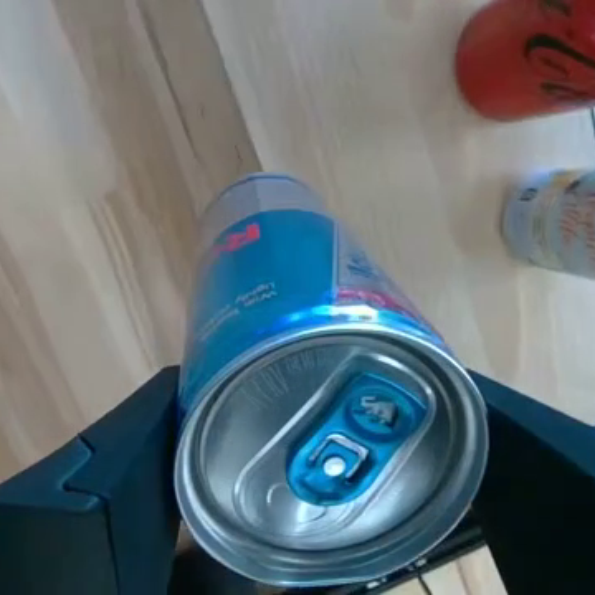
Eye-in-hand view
Moving the tall blue-topped aluminium can seen at (329, 468) horizontally to reach the red cola can seen at (554, 55): right or left?
=> right
As seen in the frame, should the tall blue-topped aluminium can seen at (329, 468) be carried up or down to reach the red cola can seen at (554, 55)?
=> up
In camera depth, does carrying the tall blue-topped aluminium can seen at (329, 468) to the red cola can seen at (554, 55) take it farther from the lens or closer to the lens?
=> farther
